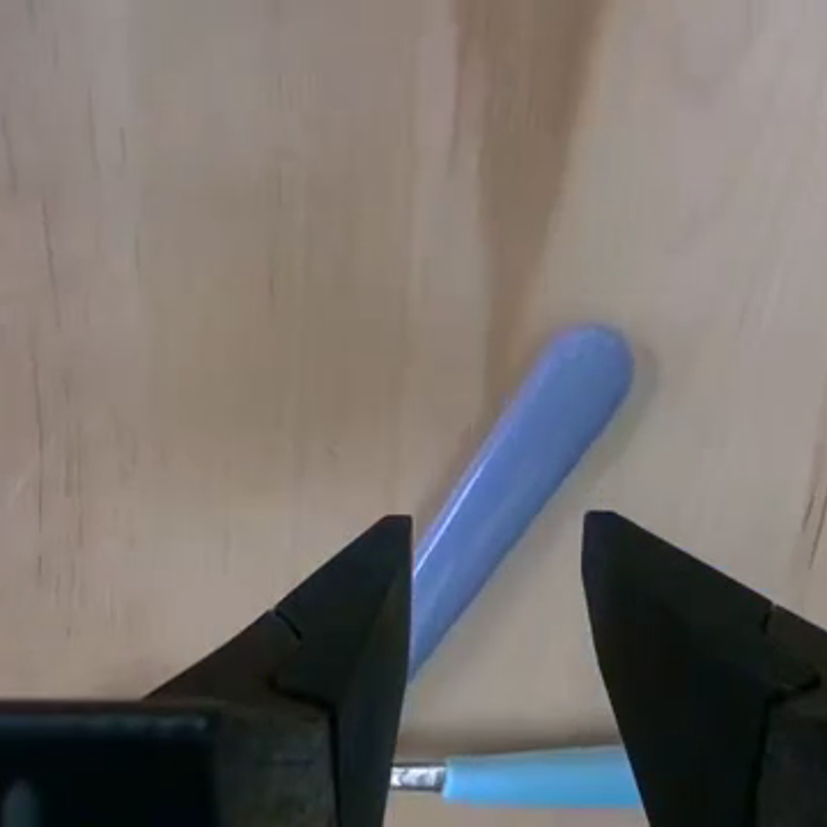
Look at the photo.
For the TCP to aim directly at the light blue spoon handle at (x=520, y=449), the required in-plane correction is 0.5 cm right and 0.2 cm up.
